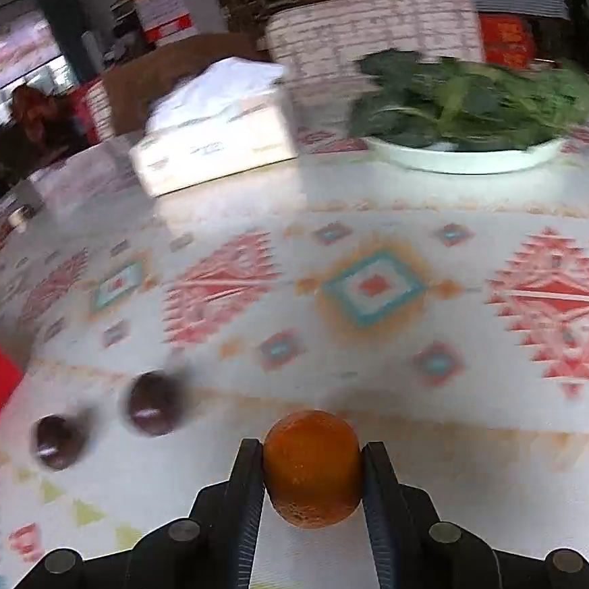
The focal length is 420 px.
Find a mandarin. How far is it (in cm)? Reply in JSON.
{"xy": [312, 468], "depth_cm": 10.9}
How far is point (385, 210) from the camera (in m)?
0.241
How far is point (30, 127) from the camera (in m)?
2.537
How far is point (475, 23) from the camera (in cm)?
54.8
